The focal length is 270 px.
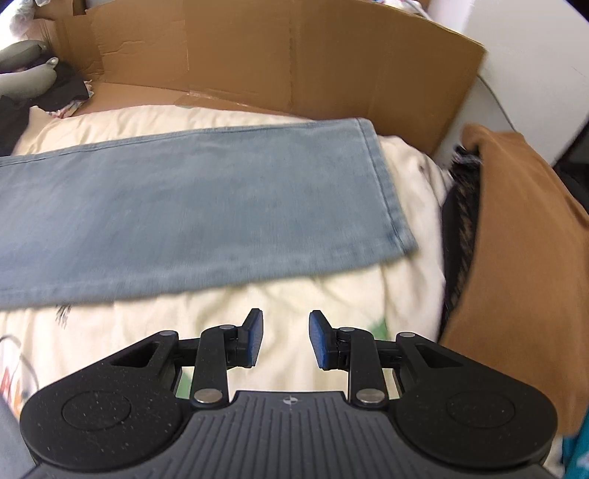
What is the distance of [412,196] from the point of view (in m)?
0.30

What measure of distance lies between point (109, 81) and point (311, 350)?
72.3 cm

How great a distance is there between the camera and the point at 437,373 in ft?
0.20

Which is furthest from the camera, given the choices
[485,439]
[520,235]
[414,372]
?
[520,235]

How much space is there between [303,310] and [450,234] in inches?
7.09

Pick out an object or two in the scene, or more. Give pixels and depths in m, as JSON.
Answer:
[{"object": "cream quilt", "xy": [295, 296], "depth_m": 0.243}]

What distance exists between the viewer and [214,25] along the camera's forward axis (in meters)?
0.32

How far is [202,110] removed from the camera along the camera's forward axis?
381 millimetres

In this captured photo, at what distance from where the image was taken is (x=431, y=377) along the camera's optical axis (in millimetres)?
59

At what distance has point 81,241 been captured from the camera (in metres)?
0.24

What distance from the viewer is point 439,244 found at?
275 mm

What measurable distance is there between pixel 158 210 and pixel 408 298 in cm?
27.7

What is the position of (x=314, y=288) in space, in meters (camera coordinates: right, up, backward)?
(0.018, -0.044, -0.249)

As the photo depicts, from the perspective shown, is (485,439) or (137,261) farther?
(137,261)

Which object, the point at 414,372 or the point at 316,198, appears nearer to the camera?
the point at 414,372

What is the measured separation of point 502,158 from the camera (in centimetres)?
19.3

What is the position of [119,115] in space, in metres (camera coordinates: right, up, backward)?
(-0.295, 0.215, -0.365)

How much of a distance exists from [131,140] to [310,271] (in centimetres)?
31.5
